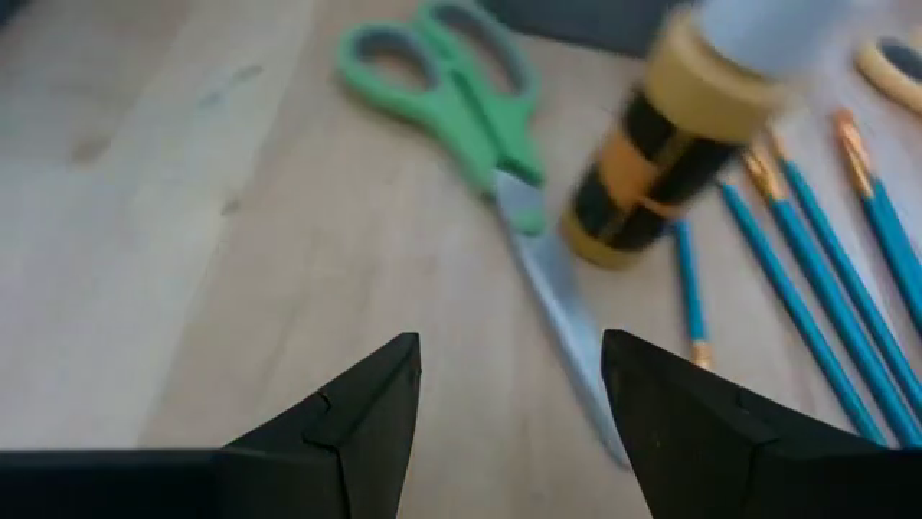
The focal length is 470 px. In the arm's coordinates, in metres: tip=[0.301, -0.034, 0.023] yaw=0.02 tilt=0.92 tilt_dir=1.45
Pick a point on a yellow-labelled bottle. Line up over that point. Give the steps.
Yellow-labelled bottle: pixel (663, 152)
Spot straight below the gripper: (479, 387)
Offset right in the picture ≈ 0.036 m
Offset up in the picture ≈ 0.044 m
Picture right, in the arm's axes = (cos(yaw), sin(yaw)) = (cos(0.02), sin(0.02)) = (1.000, 0.020)
Picture up, in the arm's axes = (-sin(yaw), cos(yaw)) = (-0.020, 1.000)
Move = offset right × picture right + offset up × picture up = 0.036 × (1.000, 0.020) + 0.044 × (-0.020, 1.000) = (0.035, 0.045) m
New position = tip + move = (0.301, -0.034) + (0.035, 0.045) = (0.336, 0.011) m
Length of the move = √(0.035² + 0.045²) = 0.057 m
Already lined up (within 0.02 m)? 0.057 ≥ 0.02, so no
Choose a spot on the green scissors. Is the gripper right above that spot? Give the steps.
Green scissors: pixel (468, 100)
Spot straight below the gripper: (479, 387)
Offset right in the picture ≈ -0.006 m
Offset up in the picture ≈ 0.109 m
Picture right, in the arm's axes = (cos(yaw), sin(yaw)) = (cos(0.02), sin(0.02)) = (1.000, 0.020)
Picture up, in the arm's axes = (-sin(yaw), cos(yaw)) = (-0.020, 1.000)
Move = offset right × picture right + offset up × picture up = -0.006 × (1.000, 0.020) + 0.109 × (-0.020, 1.000) = (-0.008, 0.109) m
New position = tip + move = (0.301, -0.034) + (-0.008, 0.109) = (0.293, 0.075) m
Length of the move = √((-0.008)² + 0.109²) = 0.109 m
Lined up (within 0.02 m)? 0.109 ≥ 0.02, so no
